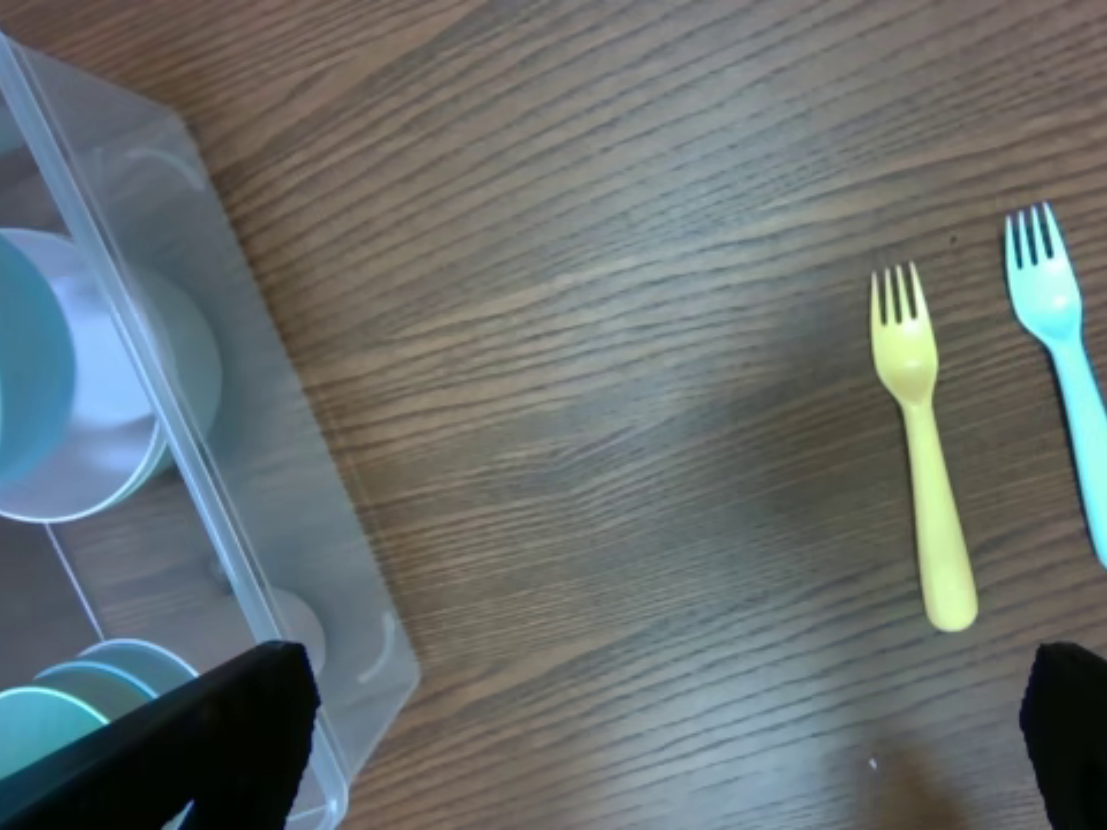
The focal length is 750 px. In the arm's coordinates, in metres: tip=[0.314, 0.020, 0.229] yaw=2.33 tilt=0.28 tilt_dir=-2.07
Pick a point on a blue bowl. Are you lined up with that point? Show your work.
Blue bowl: pixel (1, 349)
Going straight down, the gripper lands at: (708, 405)
Gap right in the picture ≈ -0.213 m
Gap up in the picture ≈ 0.030 m
Picture right, in the arm's axes = (cos(yaw), sin(yaw)) = (cos(2.33), sin(2.33)) = (-0.688, 0.725)
Picture up, in the arm's axes = (-sin(yaw), cos(yaw)) = (-0.725, -0.688)
Move = gap right × picture right + gap up × picture up = -0.213 × (-0.688, 0.725) + 0.030 × (-0.725, -0.688) = (0.125, -0.175) m
Goal = tip + move = (0.314, 0.020) + (0.125, -0.175) = (0.439, -0.155) m
Distance to move = √(0.125² + (-0.175)²) = 0.215 m
Lined up (within 0.02 m)? 0.215 ≥ 0.02, so no
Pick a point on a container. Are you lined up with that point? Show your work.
Container: pixel (61, 157)
Going straight down, the gripper lands at: (708, 405)
Gap right in the picture ≈ -0.212 m
Gap up in the picture ≈ 0.091 m
Picture right, in the arm's axes = (cos(yaw), sin(yaw)) = (cos(2.33), sin(2.33)) = (-0.688, 0.725)
Picture up, in the arm's axes = (-sin(yaw), cos(yaw)) = (-0.725, -0.688)
Move = gap right × picture right + gap up × picture up = -0.212 × (-0.688, 0.725) + 0.091 × (-0.725, -0.688) = (0.080, -0.216) m
Goal = tip + move = (0.314, 0.020) + (0.080, -0.216) = (0.394, -0.196) m
Distance to move = √(0.080² + (-0.216)²) = 0.230 m
Lined up (within 0.02 m)? 0.230 ≥ 0.02, so no
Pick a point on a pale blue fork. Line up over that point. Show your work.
Pale blue fork: pixel (1041, 273)
Going straight down, the gripper lands at: (708, 405)
Gap right in the picture ≈ 0.132 m
Gap up in the picture ≈ 0.058 m
Picture right, in the arm's axes = (cos(yaw), sin(yaw)) = (cos(2.33), sin(2.33)) = (-0.688, 0.725)
Picture up, in the arm's axes = (-sin(yaw), cos(yaw)) = (-0.725, -0.688)
Move = gap right × picture right + gap up × picture up = 0.132 × (-0.688, 0.725) + 0.058 × (-0.725, -0.688) = (-0.133, 0.056) m
Goal = tip + move = (0.314, 0.020) + (-0.133, 0.056) = (0.181, 0.076) m
Distance to move = √((-0.133)² + 0.056²) = 0.144 m
Lined up already (within 0.02 m)? 0.144 ≥ 0.02, so no
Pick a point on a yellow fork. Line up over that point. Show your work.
Yellow fork: pixel (902, 335)
Going straight down, the gripper lands at: (708, 405)
Gap right in the picture ≈ 0.080 m
Gap up in the picture ≈ 0.032 m
Picture right, in the arm's axes = (cos(yaw), sin(yaw)) = (cos(2.33), sin(2.33)) = (-0.688, 0.725)
Picture up, in the arm's axes = (-sin(yaw), cos(yaw)) = (-0.725, -0.688)
Move = gap right × picture right + gap up × picture up = 0.080 × (-0.688, 0.725) + 0.032 × (-0.725, -0.688) = (-0.078, 0.036) m
Goal = tip + move = (0.314, 0.020) + (-0.078, 0.036) = (0.236, 0.056) m
Distance to move = √((-0.078)² + 0.036²) = 0.086 m
Lined up already (within 0.02 m)? 0.086 ≥ 0.02, so no
